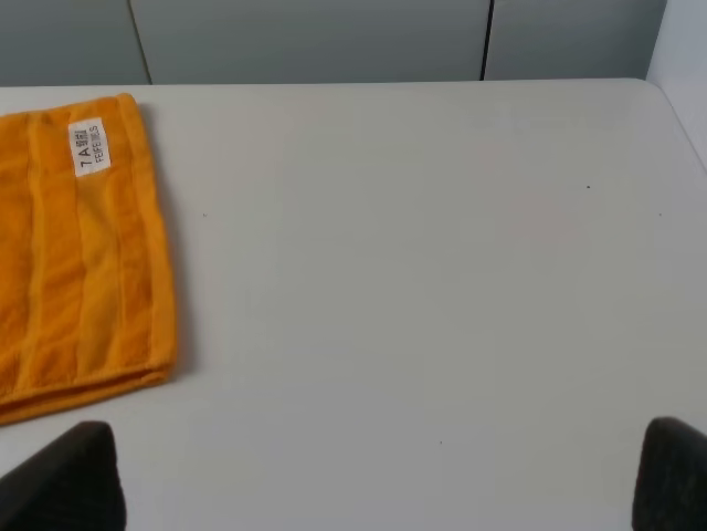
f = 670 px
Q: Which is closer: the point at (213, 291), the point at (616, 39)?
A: The point at (213, 291)
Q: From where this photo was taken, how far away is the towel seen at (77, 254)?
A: Roughly 48.1 centimeters
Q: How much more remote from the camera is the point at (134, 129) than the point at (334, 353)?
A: Roughly 12.8 centimeters
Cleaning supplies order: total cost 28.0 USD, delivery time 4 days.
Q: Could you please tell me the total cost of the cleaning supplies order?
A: The total cost of the order is 28.0 USD.
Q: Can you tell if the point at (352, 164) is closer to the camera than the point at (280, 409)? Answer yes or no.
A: No
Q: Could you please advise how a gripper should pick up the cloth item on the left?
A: Pinch a folded edge gently.
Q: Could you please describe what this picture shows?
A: A folded orange towel with a white label lies on the left of a mostly bare white surface, with grey panels behind it and two dark gripper fingers at the lower corners.
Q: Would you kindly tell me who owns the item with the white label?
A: I'm sorry, but the photo can't show who owns it.
